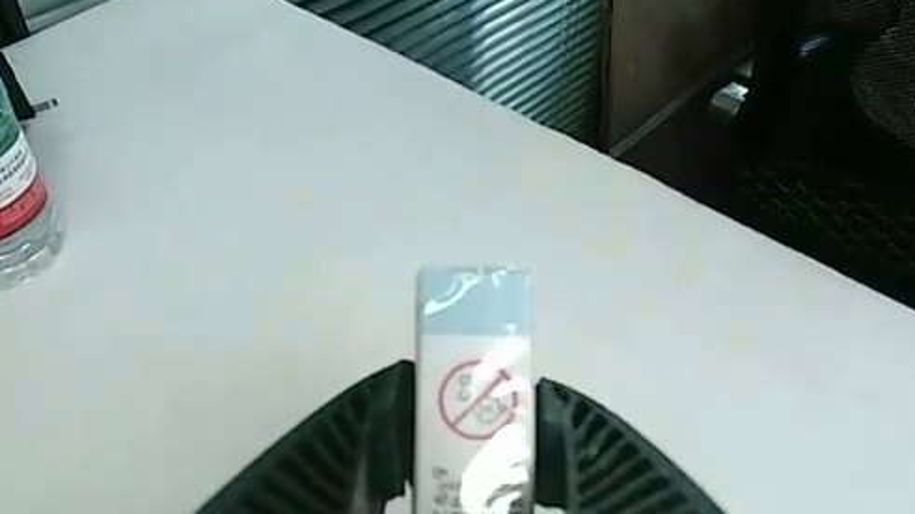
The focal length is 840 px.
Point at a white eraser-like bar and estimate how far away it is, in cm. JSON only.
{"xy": [476, 431], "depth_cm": 12.8}
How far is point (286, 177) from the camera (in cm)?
51.9
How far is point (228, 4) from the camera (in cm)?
66.1
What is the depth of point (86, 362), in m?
0.413
